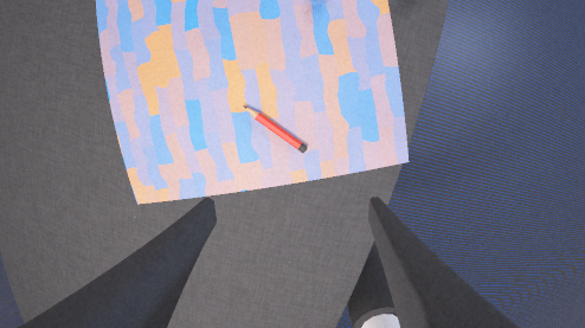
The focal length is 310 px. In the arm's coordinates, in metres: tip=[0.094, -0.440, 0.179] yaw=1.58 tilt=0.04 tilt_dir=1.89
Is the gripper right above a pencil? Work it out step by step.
Pencil: at (277, 130)
Going straight down, the gripper lands at: (296, 118)
Offset right in the picture ≈ -0.022 m
Offset up in the picture ≈ -0.013 m
Picture right, in the arm's axes = (cos(yaw), sin(yaw)) = (cos(1.58), sin(1.58)) = (-0.009, 1.000)
Picture up, in the arm's axes = (-sin(yaw), cos(yaw)) = (-1.000, -0.009)
Move = offset right · picture right + offset up · picture up = -0.022 · (-0.009, 1.000) + (-0.013) · (-1.000, -0.009) = (0.013, -0.022) m
Goal = tip + move = (0.094, -0.440) + (0.013, -0.022) = (0.107, -0.462) m
Distance to move = √(0.013² + (-0.022)²) = 0.026 m
Lined up (within 0.02 m)? 0.026 ≥ 0.02, so no
